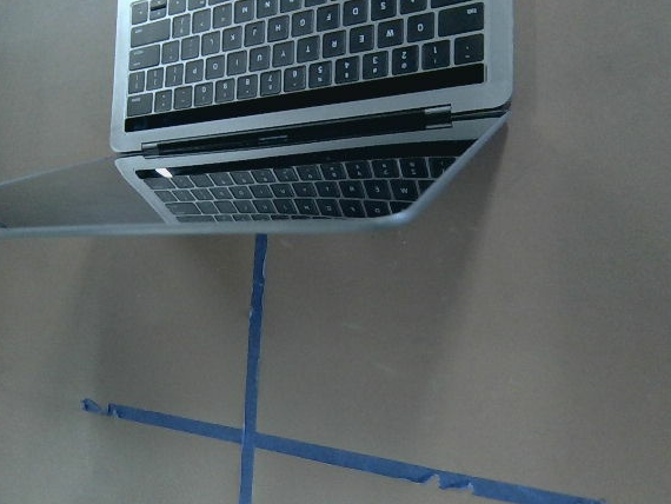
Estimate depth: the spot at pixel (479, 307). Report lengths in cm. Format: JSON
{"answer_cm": 30.8}
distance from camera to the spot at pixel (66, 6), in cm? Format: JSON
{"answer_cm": 47.5}
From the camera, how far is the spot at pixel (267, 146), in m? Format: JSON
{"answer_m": 0.365}
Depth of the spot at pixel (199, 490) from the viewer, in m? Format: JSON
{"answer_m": 0.381}
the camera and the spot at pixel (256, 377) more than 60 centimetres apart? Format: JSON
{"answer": false}
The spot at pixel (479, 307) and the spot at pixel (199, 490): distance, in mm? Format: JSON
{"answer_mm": 234}
